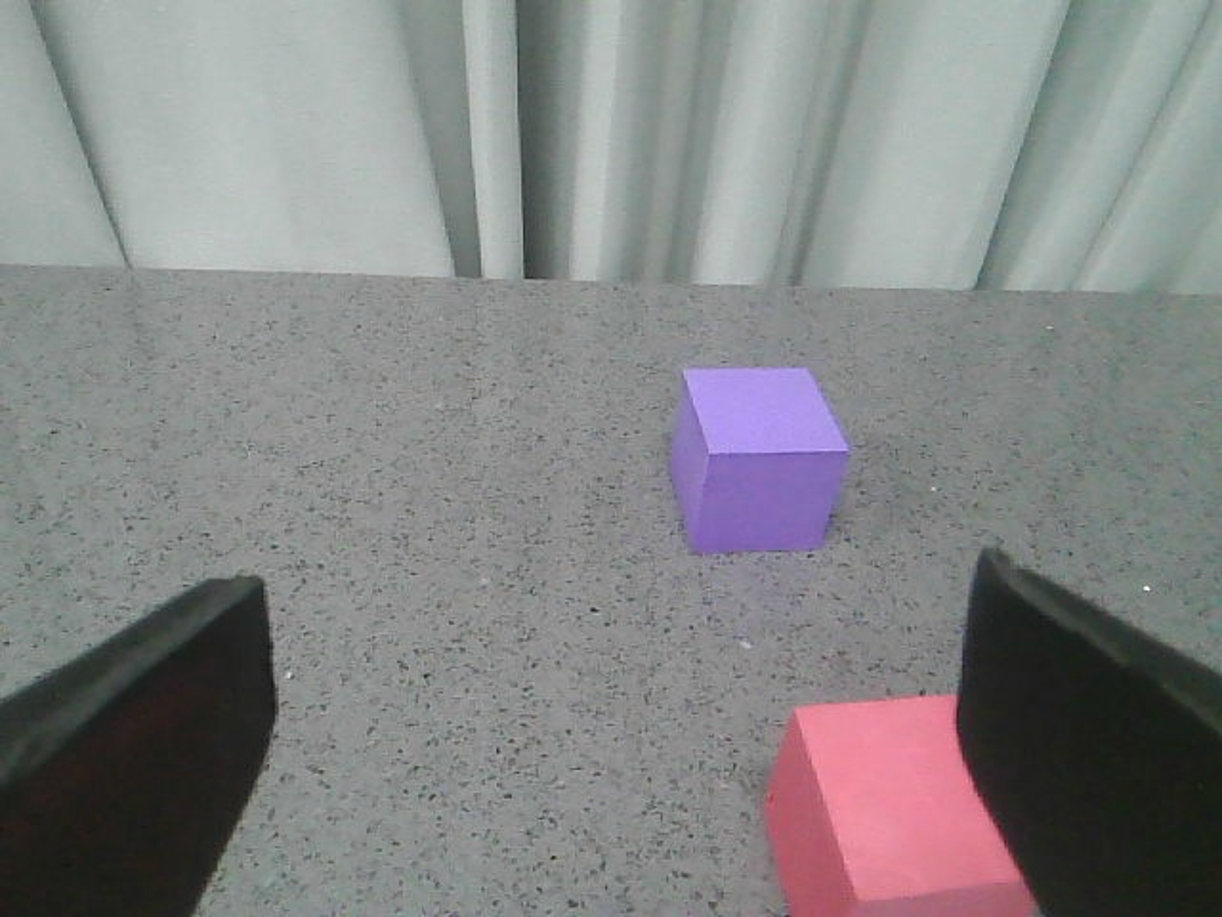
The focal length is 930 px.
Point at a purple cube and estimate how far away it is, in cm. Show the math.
Position in the image: (760, 449)
Opposite edges: (760, 369), (760, 549)
Apparent size = 549 - 369 = 180 px
Actual size ~ 8.2 cm
Distance from the camera = focal length * actual size / apparent size = 930 * 8.2 / 180 = 42.4 cm
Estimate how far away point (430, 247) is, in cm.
58.8
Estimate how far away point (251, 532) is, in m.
0.41
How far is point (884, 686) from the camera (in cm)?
37.0
